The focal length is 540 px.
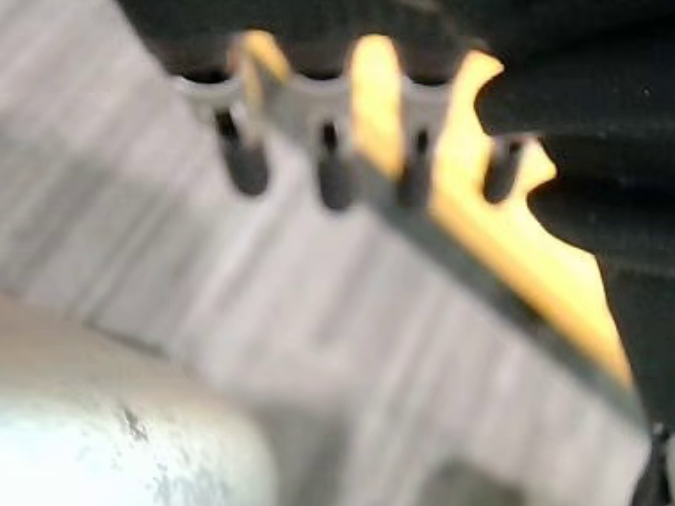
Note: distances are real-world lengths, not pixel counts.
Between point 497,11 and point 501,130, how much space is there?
0.015 metres

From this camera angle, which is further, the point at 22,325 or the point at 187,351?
the point at 187,351

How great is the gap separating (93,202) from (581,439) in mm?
732

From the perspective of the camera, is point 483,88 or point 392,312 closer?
point 483,88

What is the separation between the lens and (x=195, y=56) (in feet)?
0.363

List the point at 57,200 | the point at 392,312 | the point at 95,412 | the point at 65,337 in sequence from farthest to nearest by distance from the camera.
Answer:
the point at 392,312 → the point at 57,200 → the point at 65,337 → the point at 95,412

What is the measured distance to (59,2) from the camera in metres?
0.527

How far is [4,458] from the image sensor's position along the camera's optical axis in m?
0.080

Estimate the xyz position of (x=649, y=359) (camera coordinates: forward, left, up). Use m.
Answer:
(0.072, -0.043, -0.015)

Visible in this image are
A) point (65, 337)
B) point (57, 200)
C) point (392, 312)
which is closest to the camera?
point (65, 337)

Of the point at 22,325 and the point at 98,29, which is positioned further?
the point at 98,29

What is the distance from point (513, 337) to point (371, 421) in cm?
25.5

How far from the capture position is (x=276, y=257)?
589mm

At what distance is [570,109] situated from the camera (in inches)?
2.41

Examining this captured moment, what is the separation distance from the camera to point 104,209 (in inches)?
20.37

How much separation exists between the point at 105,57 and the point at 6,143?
121 millimetres

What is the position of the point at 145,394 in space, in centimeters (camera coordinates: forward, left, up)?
(12.2, 4.4, -3.2)

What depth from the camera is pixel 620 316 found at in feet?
0.248

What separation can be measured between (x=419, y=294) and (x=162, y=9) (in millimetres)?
598

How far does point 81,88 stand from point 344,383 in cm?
39.4

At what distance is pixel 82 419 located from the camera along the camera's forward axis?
89mm

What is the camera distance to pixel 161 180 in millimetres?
544

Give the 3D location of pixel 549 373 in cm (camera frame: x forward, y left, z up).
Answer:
(77.0, -31.2, -17.6)
